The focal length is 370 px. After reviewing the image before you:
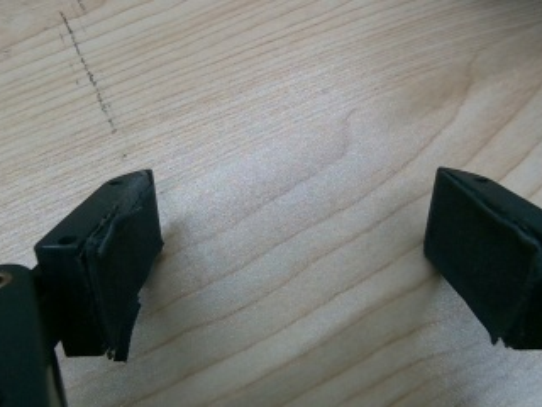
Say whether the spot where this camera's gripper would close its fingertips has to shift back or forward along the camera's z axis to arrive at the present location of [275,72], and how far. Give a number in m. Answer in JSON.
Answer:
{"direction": "forward", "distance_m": 0.024}

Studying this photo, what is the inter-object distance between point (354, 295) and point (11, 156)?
11.4 cm

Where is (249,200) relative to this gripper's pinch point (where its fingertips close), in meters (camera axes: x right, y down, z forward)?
(-0.011, 0.004, 0.003)

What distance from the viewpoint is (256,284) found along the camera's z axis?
100mm

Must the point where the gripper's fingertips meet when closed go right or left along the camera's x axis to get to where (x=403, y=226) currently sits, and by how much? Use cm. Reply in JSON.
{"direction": "right", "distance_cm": 3.5}

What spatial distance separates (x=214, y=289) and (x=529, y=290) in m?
0.07

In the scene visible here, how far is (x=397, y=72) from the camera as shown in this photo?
132 millimetres

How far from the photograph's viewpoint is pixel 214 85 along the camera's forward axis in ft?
0.42

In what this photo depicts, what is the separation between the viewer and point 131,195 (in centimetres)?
8.3

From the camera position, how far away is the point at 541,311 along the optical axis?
2.42 inches

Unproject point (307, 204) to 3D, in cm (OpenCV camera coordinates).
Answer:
(1.1, 0.0, 11.0)

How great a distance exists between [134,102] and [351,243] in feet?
0.28

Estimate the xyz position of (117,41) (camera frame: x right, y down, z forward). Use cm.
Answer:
(-5.8, -6.1, 13.7)

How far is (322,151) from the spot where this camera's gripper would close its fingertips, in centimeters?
2.0

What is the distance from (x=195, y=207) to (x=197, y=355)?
41 millimetres

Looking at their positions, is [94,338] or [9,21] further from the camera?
[9,21]

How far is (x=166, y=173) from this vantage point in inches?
4.49

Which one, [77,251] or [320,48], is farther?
[320,48]

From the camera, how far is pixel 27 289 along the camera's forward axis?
62 mm

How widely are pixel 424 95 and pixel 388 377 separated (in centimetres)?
9.2

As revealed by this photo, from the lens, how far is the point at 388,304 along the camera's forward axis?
9.8cm

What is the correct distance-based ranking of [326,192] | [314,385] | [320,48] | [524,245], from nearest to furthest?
1. [524,245]
2. [314,385]
3. [326,192]
4. [320,48]

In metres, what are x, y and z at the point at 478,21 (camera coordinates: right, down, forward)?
(0.081, -0.071, 0.143)

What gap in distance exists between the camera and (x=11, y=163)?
0.12 metres

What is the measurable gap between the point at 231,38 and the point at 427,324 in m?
0.12

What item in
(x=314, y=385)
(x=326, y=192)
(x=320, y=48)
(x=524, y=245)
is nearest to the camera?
(x=524, y=245)

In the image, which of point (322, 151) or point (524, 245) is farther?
point (322, 151)
